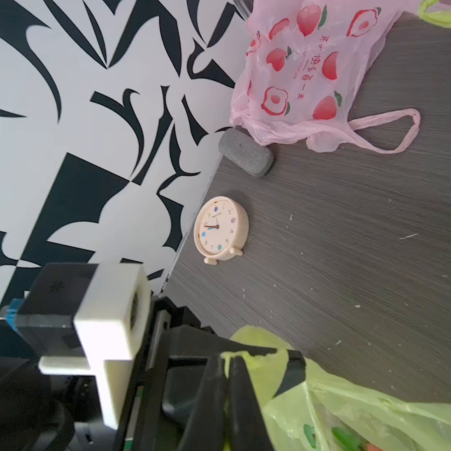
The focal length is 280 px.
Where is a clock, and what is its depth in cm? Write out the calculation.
Pixel: (221, 222)
Edge pixels: (210, 199), (231, 258)
Apparent size = sqrt((231 - 210)**2 + (258 - 199)**2) = 63 px
Actual size ~ 13.0 cm
Depth = focal length * actual size / apparent size = 280 * 13.0 / 63 = 57.8 cm
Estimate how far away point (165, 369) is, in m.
0.161
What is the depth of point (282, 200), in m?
0.526
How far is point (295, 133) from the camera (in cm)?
49.8
